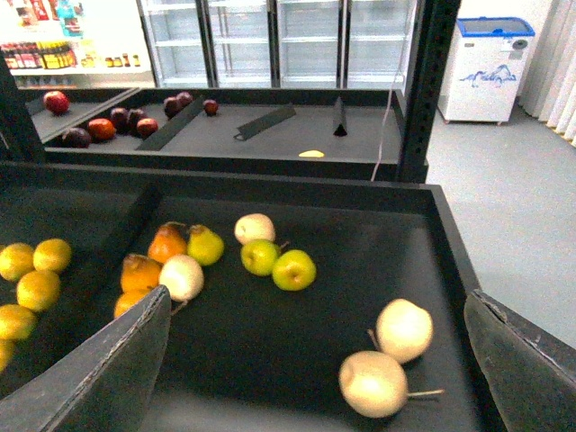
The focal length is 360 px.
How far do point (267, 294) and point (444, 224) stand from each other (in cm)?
38.0

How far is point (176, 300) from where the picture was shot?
0.634m

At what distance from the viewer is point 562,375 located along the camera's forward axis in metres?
0.069

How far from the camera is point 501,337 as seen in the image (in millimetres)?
84

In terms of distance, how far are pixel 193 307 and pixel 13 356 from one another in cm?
27.1

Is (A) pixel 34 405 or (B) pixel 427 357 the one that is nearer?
(A) pixel 34 405

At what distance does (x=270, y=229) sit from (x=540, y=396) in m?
0.675

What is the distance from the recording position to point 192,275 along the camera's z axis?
2.104 ft

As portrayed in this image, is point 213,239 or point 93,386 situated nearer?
point 93,386

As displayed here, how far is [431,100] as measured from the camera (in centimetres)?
74.2

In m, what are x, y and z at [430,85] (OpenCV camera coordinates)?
(0.288, -0.272, 0.721)

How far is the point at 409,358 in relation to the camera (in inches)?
20.18

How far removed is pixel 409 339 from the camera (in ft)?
1.653

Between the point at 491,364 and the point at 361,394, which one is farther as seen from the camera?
the point at 361,394

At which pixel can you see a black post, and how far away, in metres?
[423, 90], 0.726 metres

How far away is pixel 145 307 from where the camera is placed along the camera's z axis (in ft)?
0.286

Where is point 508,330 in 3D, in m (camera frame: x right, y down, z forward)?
(0.051, 0.025, 0.082)

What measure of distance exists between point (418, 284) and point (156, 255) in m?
0.505
